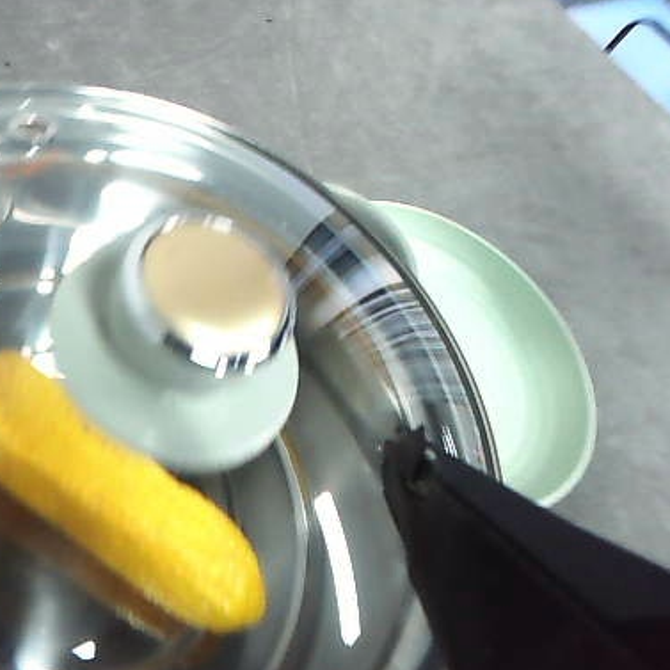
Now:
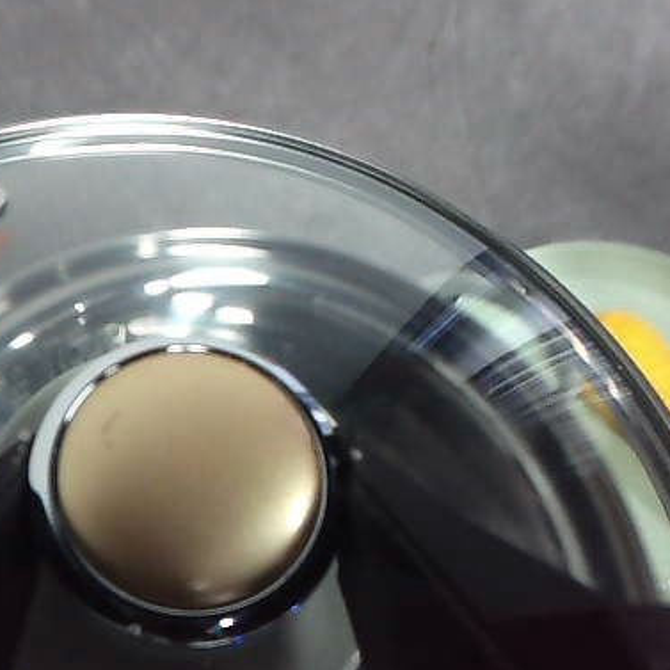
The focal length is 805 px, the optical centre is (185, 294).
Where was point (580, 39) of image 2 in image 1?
[390, 38]
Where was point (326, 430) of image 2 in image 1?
moved
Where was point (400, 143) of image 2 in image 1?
[242, 97]
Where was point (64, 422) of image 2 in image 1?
moved
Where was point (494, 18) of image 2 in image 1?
[323, 5]
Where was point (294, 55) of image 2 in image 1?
out of view
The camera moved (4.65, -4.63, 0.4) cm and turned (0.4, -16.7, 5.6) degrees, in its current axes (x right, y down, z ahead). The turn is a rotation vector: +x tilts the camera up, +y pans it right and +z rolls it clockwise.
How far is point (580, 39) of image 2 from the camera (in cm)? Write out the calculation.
Same point in image 1: (390, 38)
Lens distortion: small
Without the rotation = (390, 38) rotated by (-0.4, 16.7, -5.6) degrees = (636, -21)
Shift in y = -21 − 39 = -60 px
Pixels from centre = -21 − 294 = -315 px
Depth = (focal length × move down − pixels from centre × move ahead) / shift = (805 × (-4.63) − (-315) × 0.4) / (-60) = (-3727.15 − (-126)) / (-60) = -3601.15 / (-60) = 60.0 cm
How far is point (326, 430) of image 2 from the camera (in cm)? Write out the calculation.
Same point in image 1: it moved, so can't triangulate
Depth ≈ 11.2 cm
